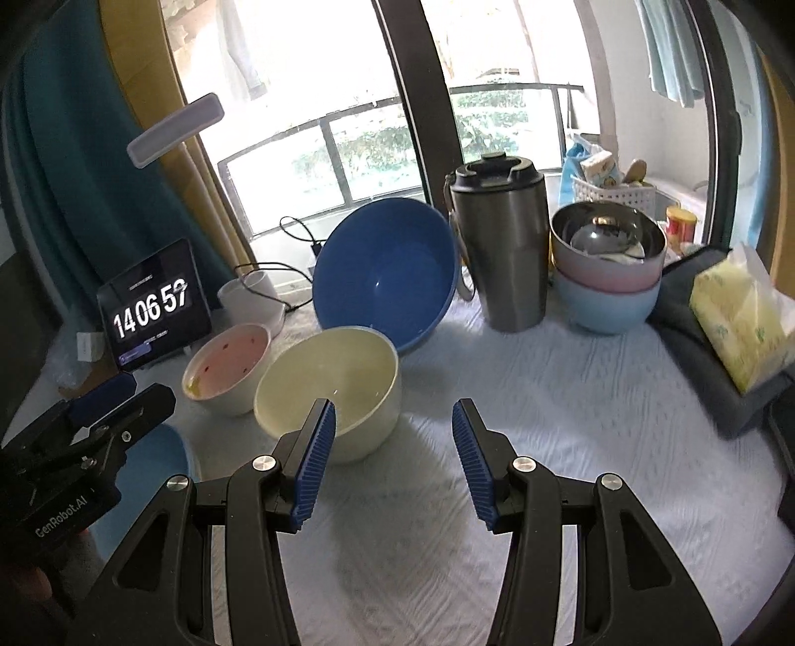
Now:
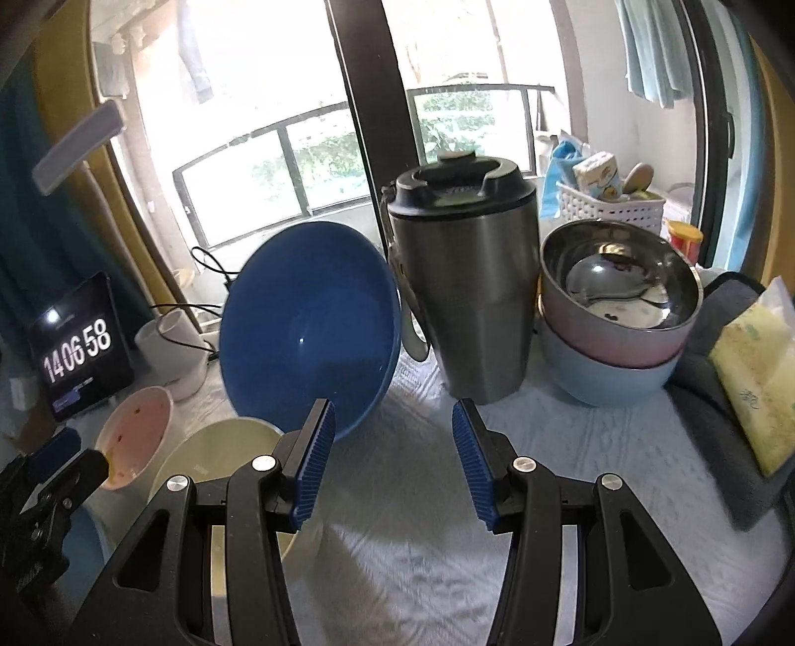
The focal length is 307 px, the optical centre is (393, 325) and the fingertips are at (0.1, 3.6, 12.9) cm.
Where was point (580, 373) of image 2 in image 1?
[584, 305]
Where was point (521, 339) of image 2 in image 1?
[540, 281]
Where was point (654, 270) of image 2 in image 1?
[633, 232]
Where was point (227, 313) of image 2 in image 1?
[318, 267]
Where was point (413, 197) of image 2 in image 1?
[467, 181]
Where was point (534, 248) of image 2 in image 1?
[544, 215]
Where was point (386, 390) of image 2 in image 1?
[441, 319]
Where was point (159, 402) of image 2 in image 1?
[249, 337]
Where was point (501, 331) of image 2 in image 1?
[525, 271]
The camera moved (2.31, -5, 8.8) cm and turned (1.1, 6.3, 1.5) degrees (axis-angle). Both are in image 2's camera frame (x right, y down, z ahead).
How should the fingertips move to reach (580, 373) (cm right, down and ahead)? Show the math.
In image 1: (584, 305)
Lens distortion: too large to triangulate
Depth: about 16.2 cm
Right of the camera: about 11.5 cm
Down from the camera: about 3.0 cm
Offset = (right, down, depth) - fingertips = (11.5, 3.0, 16.2) - (0.1, 3.6, 12.9) = (11.4, -0.6, 3.3) cm
Would the fingertips close on that exact spot? no
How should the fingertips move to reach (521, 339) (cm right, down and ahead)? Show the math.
In image 1: (540, 281)
Lens distortion: too large to triangulate
Depth: about 18.6 cm
Right of the camera: about 8.3 cm
Down from the camera: about 0.9 cm
Offset = (right, down, depth) - fingertips = (8.3, 0.9, 18.6) - (0.1, 3.6, 12.9) = (8.2, -2.7, 5.7) cm
Would the fingertips close on that exact spot? no
